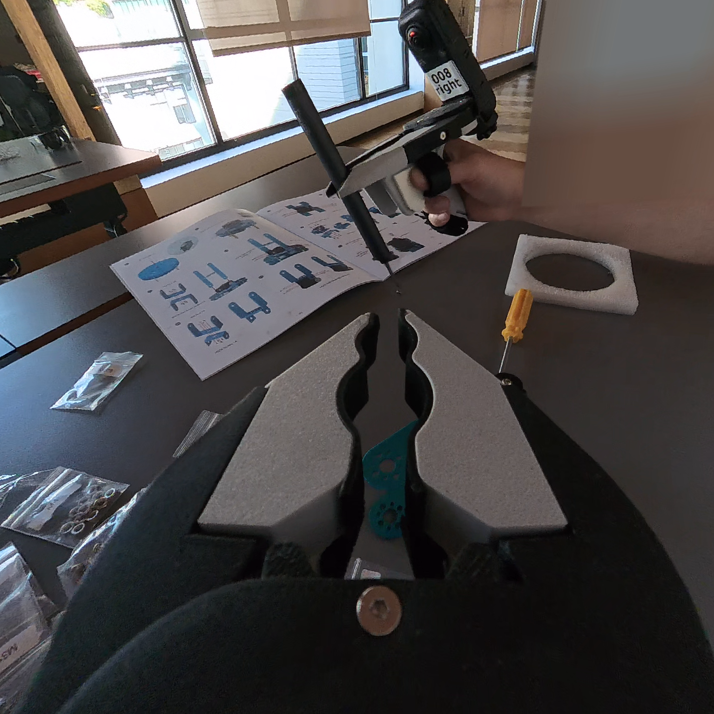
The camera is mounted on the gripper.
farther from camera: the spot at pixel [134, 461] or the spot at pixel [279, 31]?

spot at pixel [279, 31]

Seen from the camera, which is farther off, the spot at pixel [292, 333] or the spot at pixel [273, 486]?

spot at pixel [292, 333]

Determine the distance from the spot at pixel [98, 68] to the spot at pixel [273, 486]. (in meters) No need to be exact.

3.99

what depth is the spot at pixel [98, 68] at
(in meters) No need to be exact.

2.88

